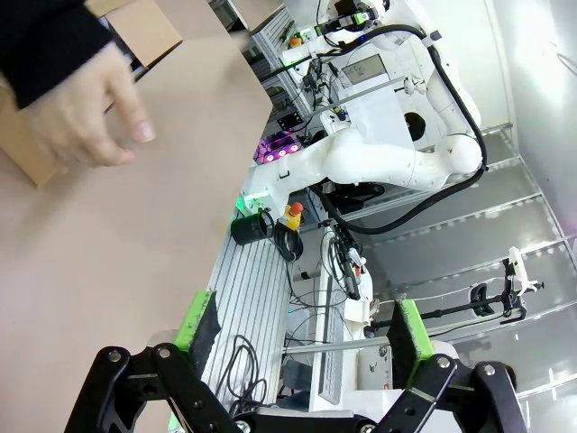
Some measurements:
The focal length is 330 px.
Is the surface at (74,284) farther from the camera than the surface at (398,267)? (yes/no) no
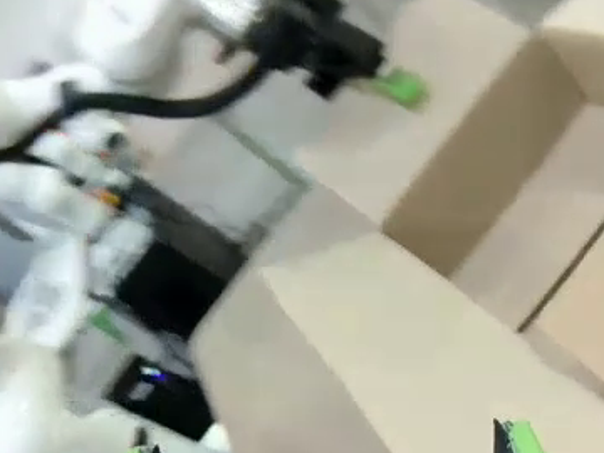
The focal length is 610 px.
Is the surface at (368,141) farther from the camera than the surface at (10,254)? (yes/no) no
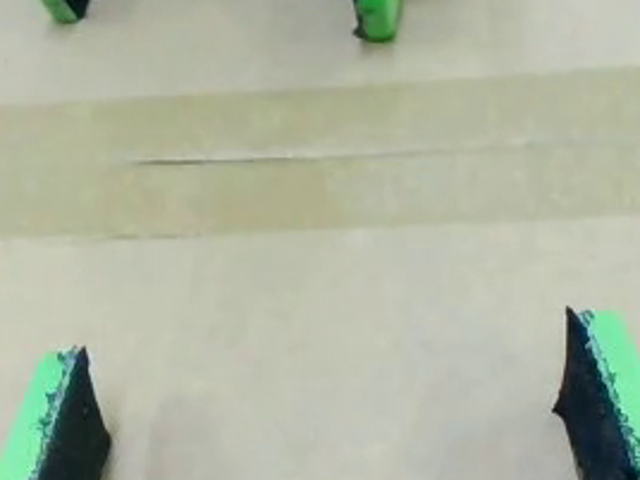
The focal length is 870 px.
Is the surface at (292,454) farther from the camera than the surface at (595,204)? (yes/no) no
